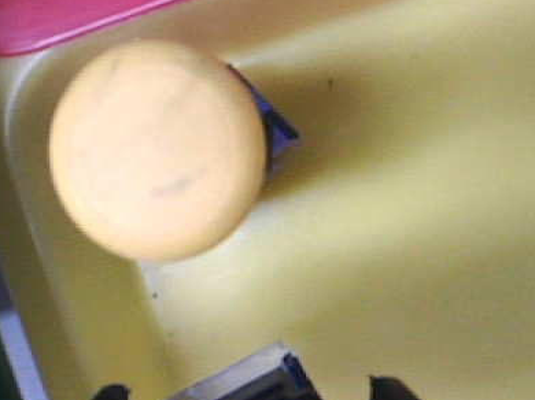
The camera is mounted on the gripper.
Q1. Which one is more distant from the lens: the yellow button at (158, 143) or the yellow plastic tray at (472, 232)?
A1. The yellow plastic tray

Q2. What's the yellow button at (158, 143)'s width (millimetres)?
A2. About 37 millimetres

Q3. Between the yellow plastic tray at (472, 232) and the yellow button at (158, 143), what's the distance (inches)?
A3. About 4.2 inches

